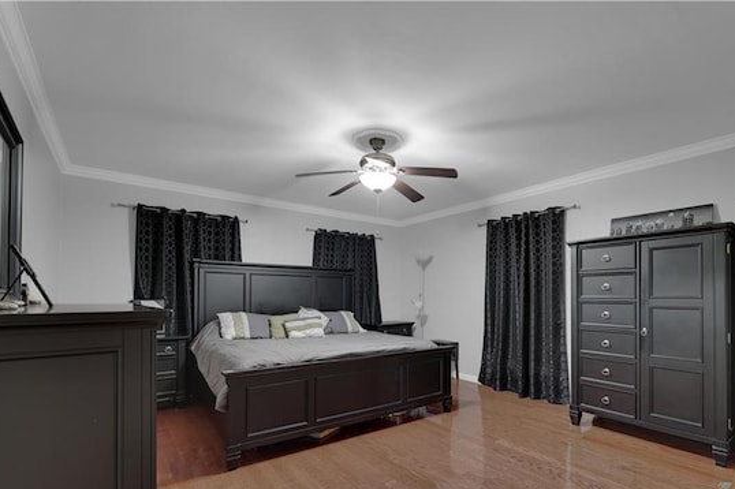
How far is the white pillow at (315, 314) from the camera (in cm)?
458.2
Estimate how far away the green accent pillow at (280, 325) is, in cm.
423.8
